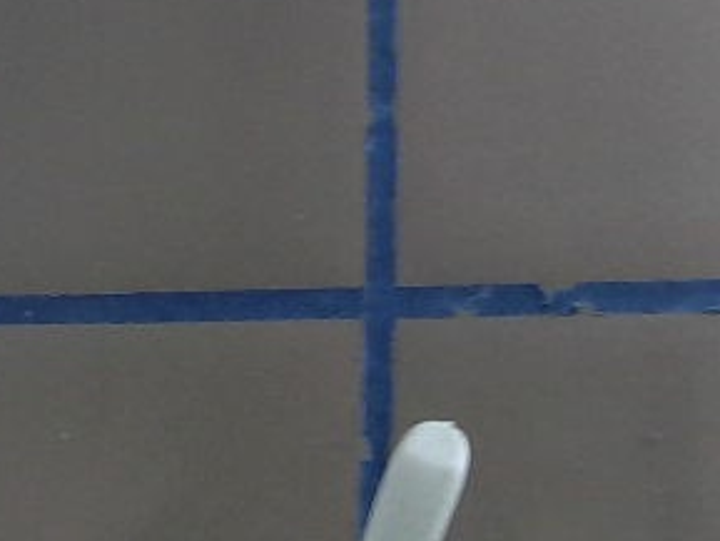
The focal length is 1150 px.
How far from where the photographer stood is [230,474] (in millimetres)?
349

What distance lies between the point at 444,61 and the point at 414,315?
0.082 metres

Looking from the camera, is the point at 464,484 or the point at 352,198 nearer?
the point at 464,484

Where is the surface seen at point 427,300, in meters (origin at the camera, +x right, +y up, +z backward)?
(0.020, -0.009, -0.350)

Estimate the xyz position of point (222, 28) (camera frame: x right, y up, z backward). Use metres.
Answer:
(-0.045, 0.080, -0.385)

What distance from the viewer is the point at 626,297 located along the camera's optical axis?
34.0cm

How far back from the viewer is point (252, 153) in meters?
0.372

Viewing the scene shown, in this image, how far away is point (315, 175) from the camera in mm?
367

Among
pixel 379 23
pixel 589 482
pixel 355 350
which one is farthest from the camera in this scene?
pixel 379 23

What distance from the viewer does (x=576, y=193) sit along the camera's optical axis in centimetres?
35.0

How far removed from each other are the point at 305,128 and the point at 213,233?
4.5cm

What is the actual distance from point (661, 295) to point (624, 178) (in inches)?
1.48

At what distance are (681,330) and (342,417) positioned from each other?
103 millimetres

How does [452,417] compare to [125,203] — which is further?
[125,203]

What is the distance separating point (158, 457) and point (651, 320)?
155mm

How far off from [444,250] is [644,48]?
0.286ft

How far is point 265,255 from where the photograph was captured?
1.192 feet

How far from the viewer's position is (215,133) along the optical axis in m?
0.376

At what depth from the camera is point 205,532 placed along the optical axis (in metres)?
0.346

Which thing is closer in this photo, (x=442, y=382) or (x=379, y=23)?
(x=442, y=382)

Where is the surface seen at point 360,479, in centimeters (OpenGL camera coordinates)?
(0.0, -6.3, -34.2)

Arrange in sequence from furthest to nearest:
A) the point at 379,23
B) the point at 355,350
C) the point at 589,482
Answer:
the point at 379,23, the point at 355,350, the point at 589,482

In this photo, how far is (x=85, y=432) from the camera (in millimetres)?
361
